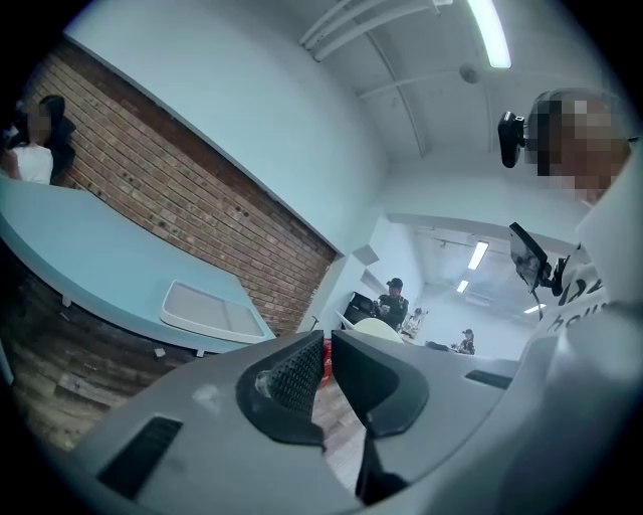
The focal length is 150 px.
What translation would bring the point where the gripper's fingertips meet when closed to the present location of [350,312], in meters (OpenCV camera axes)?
(0.320, 0.635, 1.713)

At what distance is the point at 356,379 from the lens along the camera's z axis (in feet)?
0.247

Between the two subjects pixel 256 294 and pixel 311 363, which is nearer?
pixel 311 363

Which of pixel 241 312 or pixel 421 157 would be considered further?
pixel 421 157

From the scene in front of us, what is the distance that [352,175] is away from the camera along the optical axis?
1528mm

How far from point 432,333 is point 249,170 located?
6039 millimetres

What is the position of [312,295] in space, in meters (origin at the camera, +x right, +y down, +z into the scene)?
(-0.124, 0.431, 1.692)

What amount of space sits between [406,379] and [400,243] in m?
3.075

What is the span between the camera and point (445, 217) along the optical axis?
1.271 m

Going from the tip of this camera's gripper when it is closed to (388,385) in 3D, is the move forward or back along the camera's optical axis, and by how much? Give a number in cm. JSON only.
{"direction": "back", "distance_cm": 5.5}

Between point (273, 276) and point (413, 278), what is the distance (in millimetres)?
3934

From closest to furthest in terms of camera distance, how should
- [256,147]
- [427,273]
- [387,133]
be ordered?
[256,147], [387,133], [427,273]

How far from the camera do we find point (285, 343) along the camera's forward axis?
0.083 meters

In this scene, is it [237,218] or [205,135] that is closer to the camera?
[205,135]

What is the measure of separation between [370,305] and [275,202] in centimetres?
149.1

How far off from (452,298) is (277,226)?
5832mm

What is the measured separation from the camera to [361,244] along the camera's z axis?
1.634m

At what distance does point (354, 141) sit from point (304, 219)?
43.61 inches

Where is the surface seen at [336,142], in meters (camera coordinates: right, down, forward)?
(0.119, -1.128, 1.277)

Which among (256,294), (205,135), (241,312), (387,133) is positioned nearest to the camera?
(241,312)

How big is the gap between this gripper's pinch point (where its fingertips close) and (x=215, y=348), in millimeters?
426

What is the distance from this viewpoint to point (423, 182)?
61.87 inches

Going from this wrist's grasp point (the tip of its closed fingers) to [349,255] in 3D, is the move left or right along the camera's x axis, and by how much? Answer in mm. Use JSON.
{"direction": "right", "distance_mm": 275}

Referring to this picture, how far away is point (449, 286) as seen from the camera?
4.383 metres

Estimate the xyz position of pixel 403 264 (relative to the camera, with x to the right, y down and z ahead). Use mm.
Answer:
(1713, 144, 3056)

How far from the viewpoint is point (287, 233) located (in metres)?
1.322

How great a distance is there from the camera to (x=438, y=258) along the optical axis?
11.995ft
